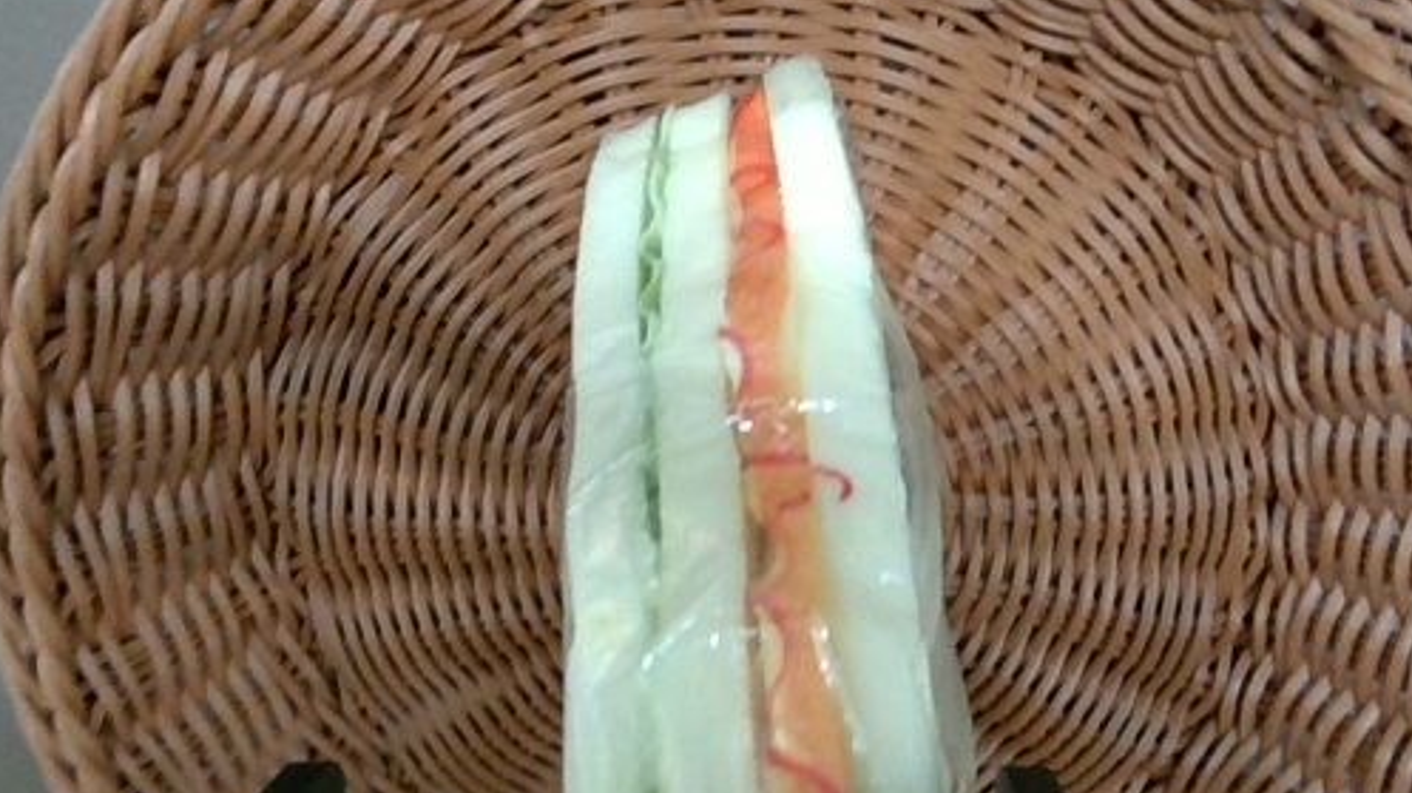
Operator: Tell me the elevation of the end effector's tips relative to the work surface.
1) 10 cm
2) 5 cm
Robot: 1
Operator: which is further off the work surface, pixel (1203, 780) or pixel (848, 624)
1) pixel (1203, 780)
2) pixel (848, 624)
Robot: 2
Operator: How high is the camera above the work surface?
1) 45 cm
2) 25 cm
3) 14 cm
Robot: 2
